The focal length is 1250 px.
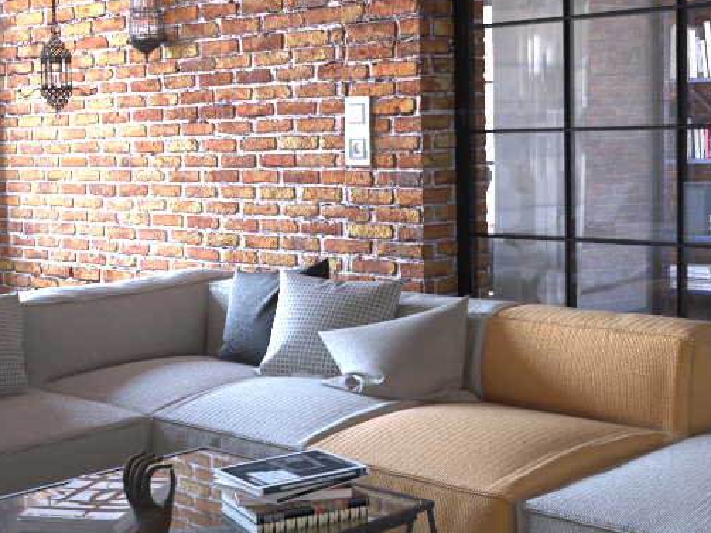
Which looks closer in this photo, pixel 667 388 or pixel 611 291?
pixel 667 388

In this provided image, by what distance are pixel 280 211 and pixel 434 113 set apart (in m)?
0.84

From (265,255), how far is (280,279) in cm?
69

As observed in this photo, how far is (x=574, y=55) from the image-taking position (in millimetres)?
4214

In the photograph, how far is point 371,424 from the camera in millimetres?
3457

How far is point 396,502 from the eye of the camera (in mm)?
2698

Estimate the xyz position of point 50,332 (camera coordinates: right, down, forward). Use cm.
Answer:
(-106, 23, 433)

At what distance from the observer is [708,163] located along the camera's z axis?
3918 mm

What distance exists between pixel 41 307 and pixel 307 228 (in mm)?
1096

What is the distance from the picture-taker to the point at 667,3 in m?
3.96

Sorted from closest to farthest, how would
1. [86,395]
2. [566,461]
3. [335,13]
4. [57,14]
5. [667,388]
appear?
[566,461], [667,388], [86,395], [335,13], [57,14]

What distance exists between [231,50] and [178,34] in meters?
0.35

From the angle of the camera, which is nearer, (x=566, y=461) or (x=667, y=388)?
(x=566, y=461)

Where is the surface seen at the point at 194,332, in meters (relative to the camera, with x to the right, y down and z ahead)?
(-0.61, 0.25, 4.76)

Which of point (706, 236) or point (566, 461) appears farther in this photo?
point (706, 236)

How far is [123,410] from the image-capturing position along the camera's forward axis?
3.83 m

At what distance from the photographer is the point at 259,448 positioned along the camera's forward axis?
347cm

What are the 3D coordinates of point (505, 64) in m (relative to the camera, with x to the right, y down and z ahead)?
(0.53, -0.71, 4.42)

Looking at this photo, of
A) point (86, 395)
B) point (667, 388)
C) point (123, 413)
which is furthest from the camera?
point (86, 395)

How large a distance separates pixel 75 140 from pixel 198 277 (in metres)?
1.43

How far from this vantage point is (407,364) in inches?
148

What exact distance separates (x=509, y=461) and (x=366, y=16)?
2.07 m

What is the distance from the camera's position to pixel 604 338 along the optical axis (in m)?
3.60
